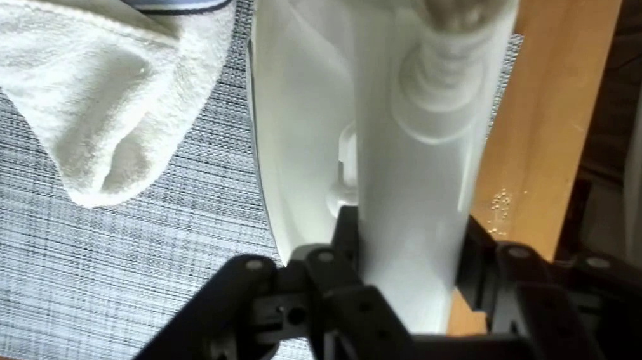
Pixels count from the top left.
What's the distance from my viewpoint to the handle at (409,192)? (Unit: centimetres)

12.9 cm

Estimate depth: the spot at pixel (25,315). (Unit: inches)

14.6 in

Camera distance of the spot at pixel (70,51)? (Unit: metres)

0.256 m

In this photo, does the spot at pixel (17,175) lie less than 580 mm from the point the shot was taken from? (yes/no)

yes

